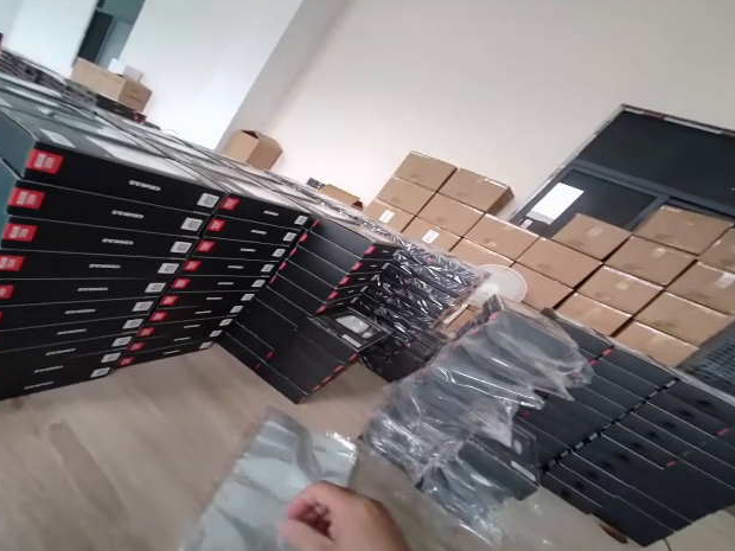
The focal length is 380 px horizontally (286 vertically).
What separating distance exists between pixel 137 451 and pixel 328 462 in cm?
23.2

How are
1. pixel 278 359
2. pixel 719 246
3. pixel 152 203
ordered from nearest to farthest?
pixel 152 203, pixel 278 359, pixel 719 246

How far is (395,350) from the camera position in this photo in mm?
806

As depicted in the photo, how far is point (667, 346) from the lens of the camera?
218.9cm

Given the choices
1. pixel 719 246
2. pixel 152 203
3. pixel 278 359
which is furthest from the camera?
pixel 719 246

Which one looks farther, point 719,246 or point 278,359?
point 719,246

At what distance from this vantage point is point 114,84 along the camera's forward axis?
133.30 inches

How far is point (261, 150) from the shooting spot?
10.157ft

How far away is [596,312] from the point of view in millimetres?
2280

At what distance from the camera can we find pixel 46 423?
1.103 ft

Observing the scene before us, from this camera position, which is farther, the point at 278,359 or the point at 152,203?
the point at 278,359

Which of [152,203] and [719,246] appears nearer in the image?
[152,203]

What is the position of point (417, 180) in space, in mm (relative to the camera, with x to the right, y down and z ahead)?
(298, -807, 2476)

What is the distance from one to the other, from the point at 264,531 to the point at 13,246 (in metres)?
0.401

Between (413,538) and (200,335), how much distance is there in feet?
1.411

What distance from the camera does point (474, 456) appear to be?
0.483 meters

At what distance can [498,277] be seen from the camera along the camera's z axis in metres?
2.092

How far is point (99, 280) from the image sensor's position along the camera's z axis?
30.6 centimetres

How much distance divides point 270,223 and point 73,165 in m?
0.239

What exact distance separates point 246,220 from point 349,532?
0.388m

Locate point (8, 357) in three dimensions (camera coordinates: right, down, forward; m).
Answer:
(-0.318, 0.096, 0.293)

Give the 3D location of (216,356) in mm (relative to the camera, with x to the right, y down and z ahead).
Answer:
(-246, 173, 583)

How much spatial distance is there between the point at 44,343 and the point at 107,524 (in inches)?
8.26
